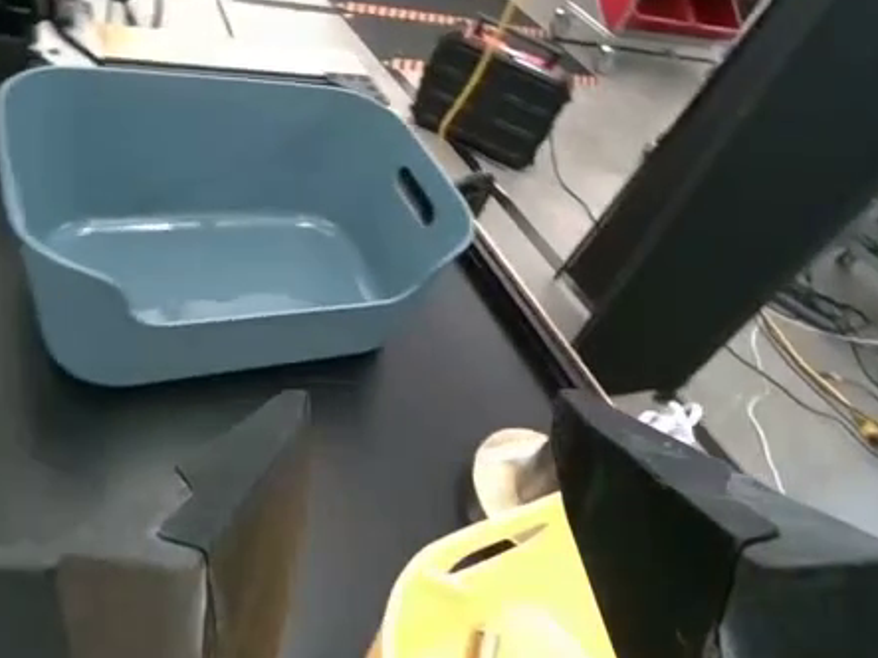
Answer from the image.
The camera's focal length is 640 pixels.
Looking at the image, how far left or right of the fingertips is the blue bin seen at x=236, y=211, in millimetres? Answer in JSON. Positive means right.
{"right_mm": -116}
How far is the blue bin in front of your fingers, counting only the direction they point, in millimetres? Answer in JSON.
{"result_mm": 421}
